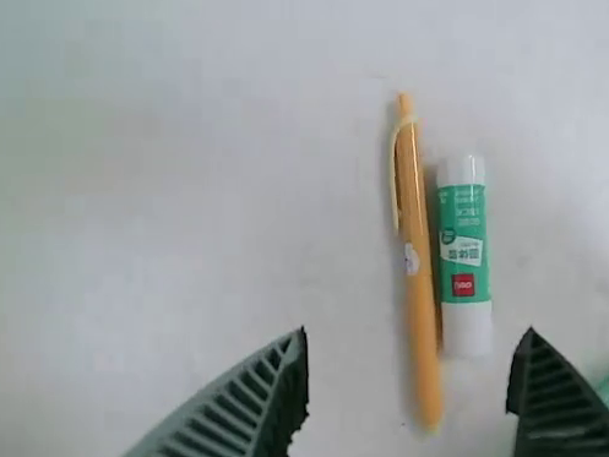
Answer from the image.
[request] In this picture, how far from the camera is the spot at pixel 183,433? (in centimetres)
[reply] 9.3 centimetres.
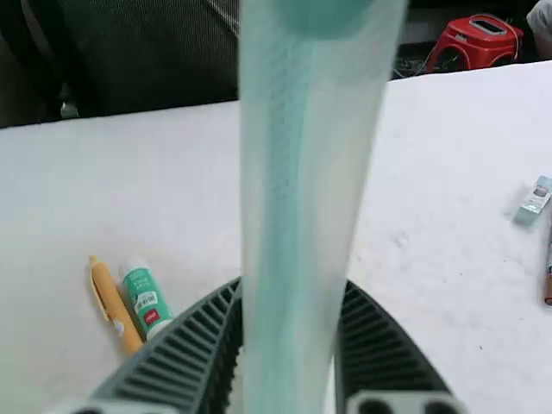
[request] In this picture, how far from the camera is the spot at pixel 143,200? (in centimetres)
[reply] 35.7 centimetres.
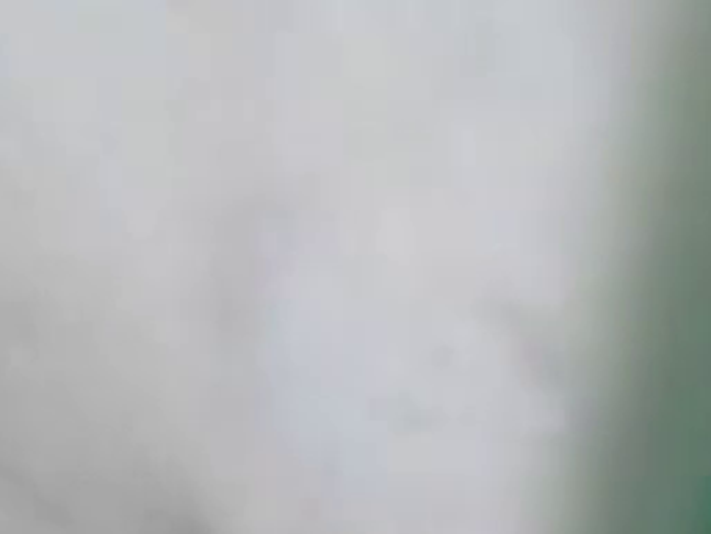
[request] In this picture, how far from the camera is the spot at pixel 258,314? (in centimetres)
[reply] 14.0 centimetres.
